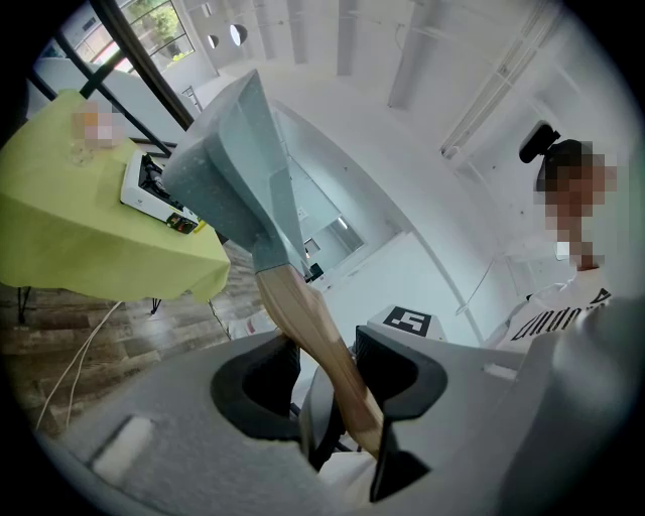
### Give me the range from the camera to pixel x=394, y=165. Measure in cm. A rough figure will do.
157 cm.

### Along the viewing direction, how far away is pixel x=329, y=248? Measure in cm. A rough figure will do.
It's roughly 679 cm from the lens.

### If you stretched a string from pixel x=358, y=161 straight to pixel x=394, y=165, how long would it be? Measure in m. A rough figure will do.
Estimated: 0.45 m.

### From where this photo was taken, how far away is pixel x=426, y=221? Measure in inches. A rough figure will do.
The camera is 57 in from pixel x=426, y=221.

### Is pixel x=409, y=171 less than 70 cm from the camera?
No

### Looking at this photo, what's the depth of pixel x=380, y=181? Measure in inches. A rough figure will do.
Close to 60 in.

